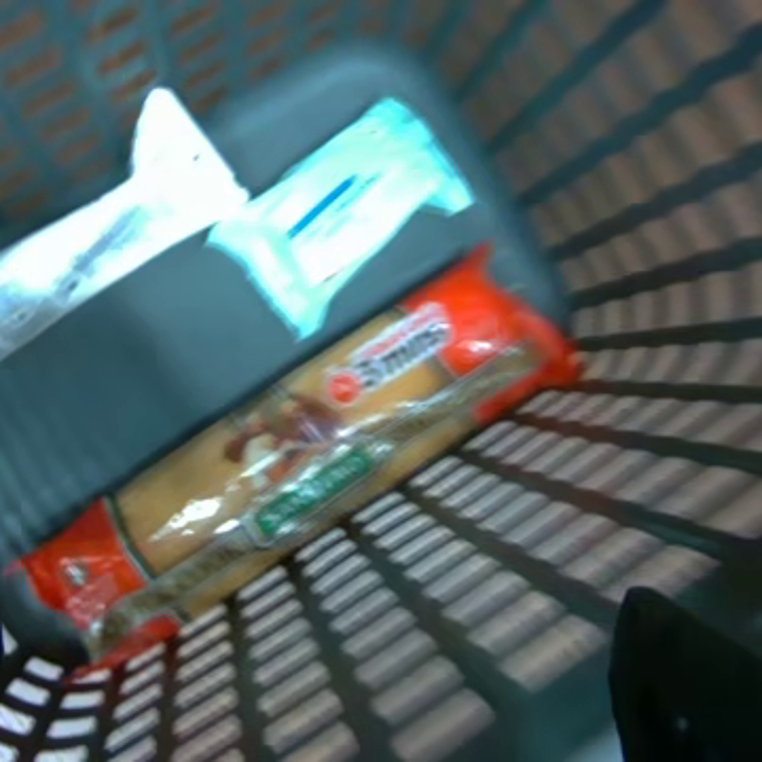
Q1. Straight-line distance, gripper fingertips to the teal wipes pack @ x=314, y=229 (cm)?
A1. 29.1 centimeters

